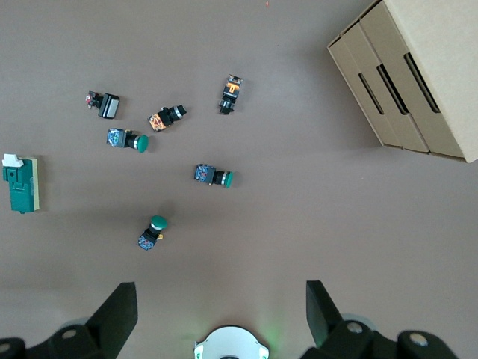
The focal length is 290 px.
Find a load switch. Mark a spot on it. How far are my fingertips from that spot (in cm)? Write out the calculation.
Where the fingertips would meet: pixel (221, 286), depth ≈ 16.4 cm
Load switch: pixel (20, 185), depth ≈ 62.0 cm
Forward = object depth - fingertip depth = 62.0 - 16.4 = 45.6 cm
Right of the fingertips ≈ -46.7 cm
Down from the fingertips ≈ -4.9 cm
Total distance = √(forward² + right² + down²) = √(45.6² + (-46.7)² + (-4.9)²) = 65.5 cm
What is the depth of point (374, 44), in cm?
41.7
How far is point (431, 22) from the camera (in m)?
0.344
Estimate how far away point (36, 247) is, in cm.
69.3
